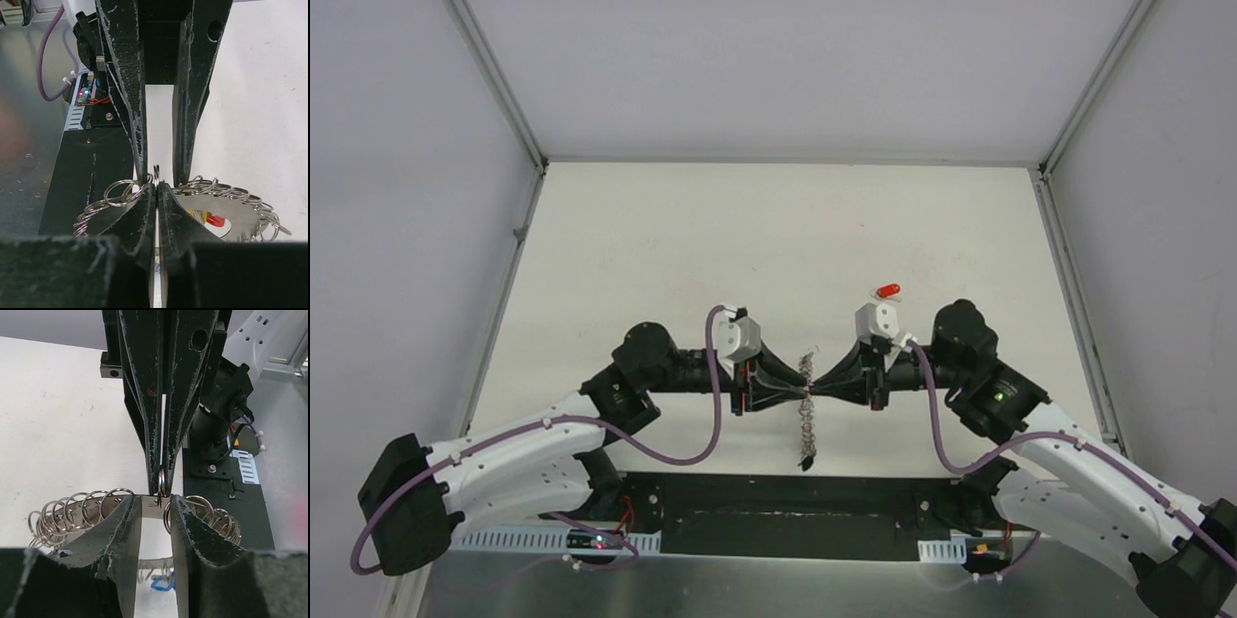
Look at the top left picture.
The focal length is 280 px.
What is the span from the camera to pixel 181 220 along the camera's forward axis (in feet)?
0.302

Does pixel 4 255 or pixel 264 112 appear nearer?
pixel 4 255

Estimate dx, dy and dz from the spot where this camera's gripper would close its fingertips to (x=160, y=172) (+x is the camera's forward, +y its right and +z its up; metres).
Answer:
(0.264, 0.008, -0.009)

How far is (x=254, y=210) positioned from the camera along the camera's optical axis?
16.5 cm

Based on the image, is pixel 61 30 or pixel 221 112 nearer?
pixel 221 112

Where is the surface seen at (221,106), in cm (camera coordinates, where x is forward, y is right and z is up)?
(46.8, 11.5, 8.0)

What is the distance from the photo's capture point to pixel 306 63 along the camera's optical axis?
0.502m

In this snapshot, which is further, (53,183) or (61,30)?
(61,30)

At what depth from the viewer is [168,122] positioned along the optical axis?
463 mm

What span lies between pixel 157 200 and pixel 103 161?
32.4 cm

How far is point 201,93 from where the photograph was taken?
0.469ft

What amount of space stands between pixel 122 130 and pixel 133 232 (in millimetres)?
392

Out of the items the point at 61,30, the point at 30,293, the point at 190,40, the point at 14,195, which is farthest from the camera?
the point at 61,30

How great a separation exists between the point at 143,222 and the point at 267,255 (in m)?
0.062

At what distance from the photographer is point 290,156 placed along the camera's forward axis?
401 mm

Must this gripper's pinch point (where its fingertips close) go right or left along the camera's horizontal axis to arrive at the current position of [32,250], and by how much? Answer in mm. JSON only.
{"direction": "left", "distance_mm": 16}

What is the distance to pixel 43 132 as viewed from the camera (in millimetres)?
484

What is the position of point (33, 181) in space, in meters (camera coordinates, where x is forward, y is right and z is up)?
(0.430, -0.186, -0.043)

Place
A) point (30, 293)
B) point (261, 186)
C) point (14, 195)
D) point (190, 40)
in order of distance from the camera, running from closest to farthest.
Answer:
point (30, 293), point (190, 40), point (261, 186), point (14, 195)

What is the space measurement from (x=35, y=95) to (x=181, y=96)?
471mm

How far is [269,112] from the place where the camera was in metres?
0.449

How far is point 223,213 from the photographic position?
165mm

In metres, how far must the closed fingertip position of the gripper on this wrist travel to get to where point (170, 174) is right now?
0.260

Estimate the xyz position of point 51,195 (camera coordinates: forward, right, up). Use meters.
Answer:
(0.413, -0.152, -0.062)

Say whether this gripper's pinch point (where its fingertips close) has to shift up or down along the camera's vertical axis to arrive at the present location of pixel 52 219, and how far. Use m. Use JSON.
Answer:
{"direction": "down", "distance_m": 0.074}

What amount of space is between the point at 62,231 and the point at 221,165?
242mm

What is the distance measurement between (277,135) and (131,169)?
23.2cm
